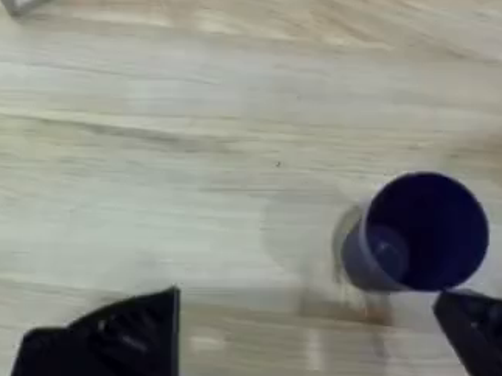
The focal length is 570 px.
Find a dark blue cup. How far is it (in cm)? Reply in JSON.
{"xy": [414, 249], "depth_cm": 43.7}
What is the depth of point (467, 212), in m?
0.36
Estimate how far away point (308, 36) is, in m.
0.48
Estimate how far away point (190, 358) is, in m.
0.44
